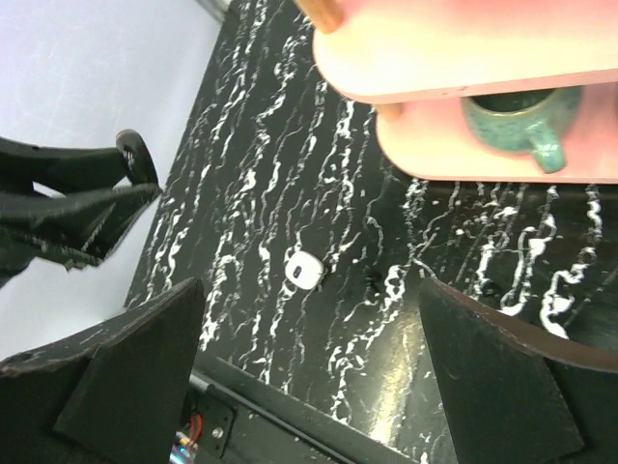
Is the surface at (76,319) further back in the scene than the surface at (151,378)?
Yep

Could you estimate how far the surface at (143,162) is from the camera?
30.4 cm

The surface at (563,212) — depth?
38.9 cm

